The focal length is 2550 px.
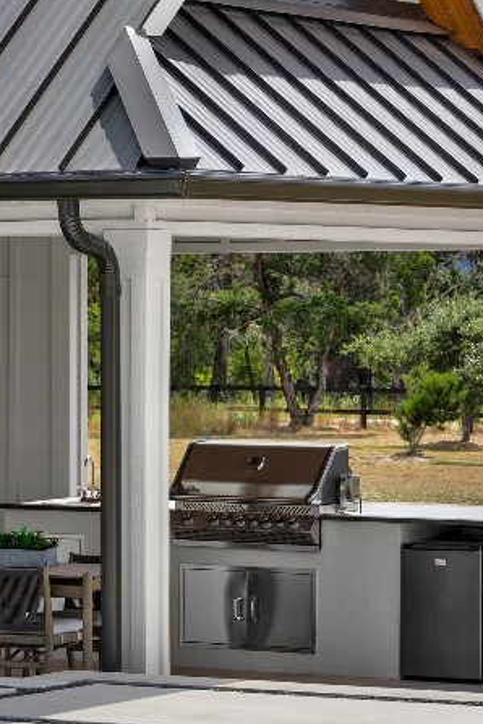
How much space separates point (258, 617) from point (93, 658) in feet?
5.07

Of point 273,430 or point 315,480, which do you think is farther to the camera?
point 273,430

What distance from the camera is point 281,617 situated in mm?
15904

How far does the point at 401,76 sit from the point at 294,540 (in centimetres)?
297

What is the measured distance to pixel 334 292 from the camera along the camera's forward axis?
54.1 meters

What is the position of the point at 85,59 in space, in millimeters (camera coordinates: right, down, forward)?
(-854, -1654, 13890)

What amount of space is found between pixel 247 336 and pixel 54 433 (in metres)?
34.0

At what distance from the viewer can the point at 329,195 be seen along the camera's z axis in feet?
44.7

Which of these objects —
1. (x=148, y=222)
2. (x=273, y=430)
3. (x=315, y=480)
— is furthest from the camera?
(x=273, y=430)

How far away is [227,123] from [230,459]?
124 inches

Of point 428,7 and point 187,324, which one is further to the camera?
point 187,324

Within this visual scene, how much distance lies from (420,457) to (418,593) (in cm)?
2885

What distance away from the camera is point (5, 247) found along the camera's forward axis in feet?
59.2

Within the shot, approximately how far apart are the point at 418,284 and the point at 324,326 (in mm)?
4288

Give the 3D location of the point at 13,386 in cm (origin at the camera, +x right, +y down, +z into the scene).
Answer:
(-161, 17, 1802)

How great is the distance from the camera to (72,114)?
13.5 meters

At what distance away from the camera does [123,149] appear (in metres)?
13.0

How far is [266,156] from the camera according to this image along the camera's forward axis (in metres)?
13.5

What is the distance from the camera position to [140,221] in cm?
1343

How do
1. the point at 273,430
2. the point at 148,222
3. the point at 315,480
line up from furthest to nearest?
the point at 273,430
the point at 315,480
the point at 148,222

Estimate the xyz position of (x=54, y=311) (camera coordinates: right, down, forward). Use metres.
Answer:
(-1.31, -0.35, 17.90)

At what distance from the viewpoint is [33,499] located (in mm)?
17976

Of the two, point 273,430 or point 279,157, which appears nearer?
point 279,157
